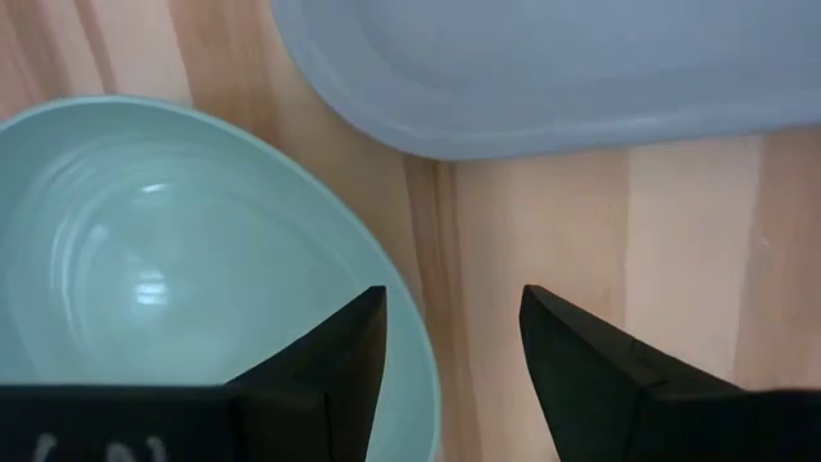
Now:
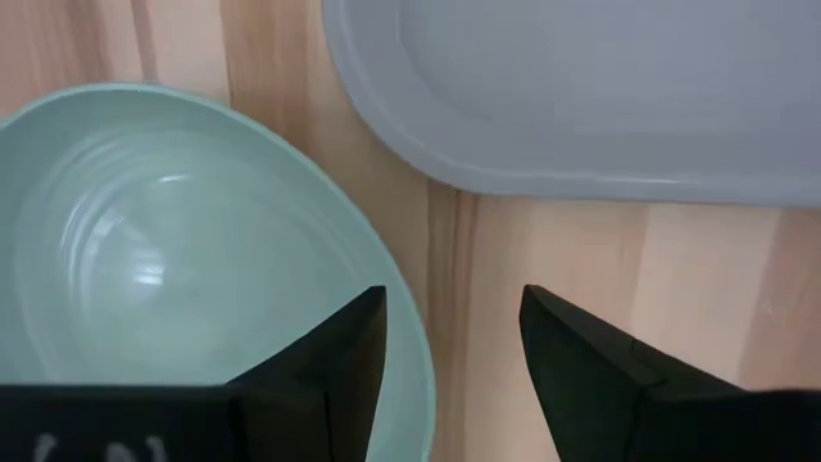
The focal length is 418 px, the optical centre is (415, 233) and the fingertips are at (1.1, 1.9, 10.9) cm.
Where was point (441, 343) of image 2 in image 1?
[441, 327]
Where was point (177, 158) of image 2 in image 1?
[156, 166]
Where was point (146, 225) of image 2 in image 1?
[138, 239]
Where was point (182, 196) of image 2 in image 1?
[169, 206]
